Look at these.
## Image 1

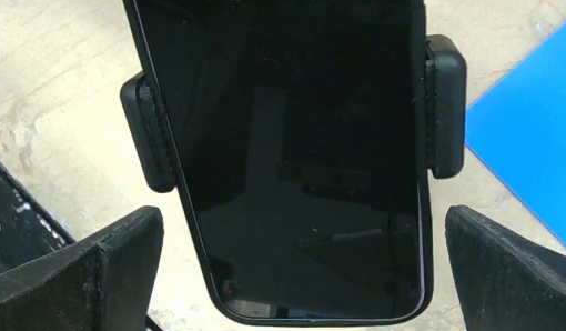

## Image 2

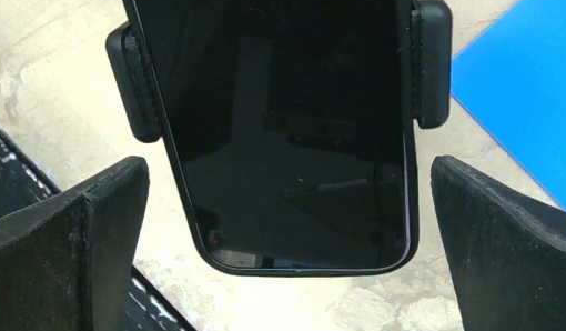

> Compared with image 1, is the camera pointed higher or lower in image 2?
lower
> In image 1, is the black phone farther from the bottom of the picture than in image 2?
no
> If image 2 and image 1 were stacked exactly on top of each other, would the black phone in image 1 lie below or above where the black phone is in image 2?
below
